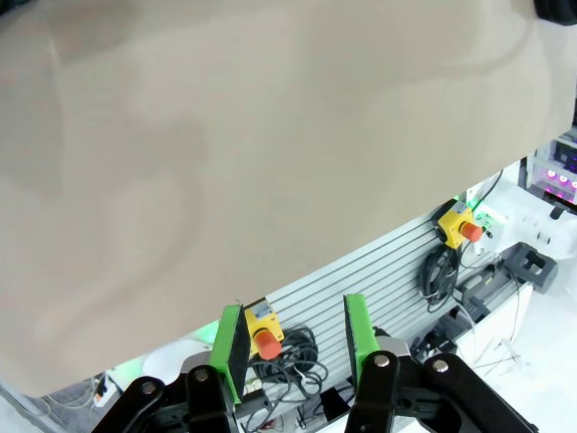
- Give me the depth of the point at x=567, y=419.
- Around 118.8 cm.
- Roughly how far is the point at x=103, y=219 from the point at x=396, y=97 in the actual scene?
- roughly 35.3 cm
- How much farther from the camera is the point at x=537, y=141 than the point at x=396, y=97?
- Around 20.7 cm, I think.
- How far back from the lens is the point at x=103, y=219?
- Close to 31.8 cm.
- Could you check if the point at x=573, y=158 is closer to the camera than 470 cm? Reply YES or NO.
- YES
